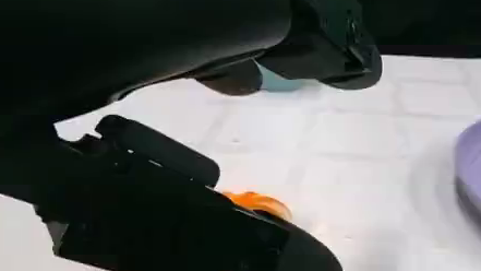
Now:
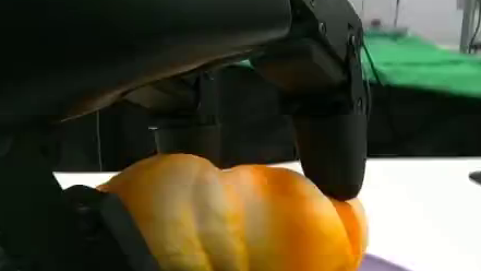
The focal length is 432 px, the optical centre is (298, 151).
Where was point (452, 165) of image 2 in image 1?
out of view
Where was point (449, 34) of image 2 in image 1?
out of view
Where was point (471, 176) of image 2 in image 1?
out of view
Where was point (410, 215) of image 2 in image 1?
out of view
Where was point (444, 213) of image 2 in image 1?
out of view
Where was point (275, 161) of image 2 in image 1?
out of view
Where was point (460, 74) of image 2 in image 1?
out of view
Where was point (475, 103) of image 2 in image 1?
out of view
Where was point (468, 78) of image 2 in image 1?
out of view
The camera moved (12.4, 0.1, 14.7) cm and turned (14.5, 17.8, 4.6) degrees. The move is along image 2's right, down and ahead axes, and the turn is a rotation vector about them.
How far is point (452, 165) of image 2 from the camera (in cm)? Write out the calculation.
In image 1: out of view, so can't triangulate
Estimated depth ≈ 56.0 cm
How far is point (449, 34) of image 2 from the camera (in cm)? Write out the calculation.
In image 1: out of view, so can't triangulate
Estimated depth ≈ 212.2 cm
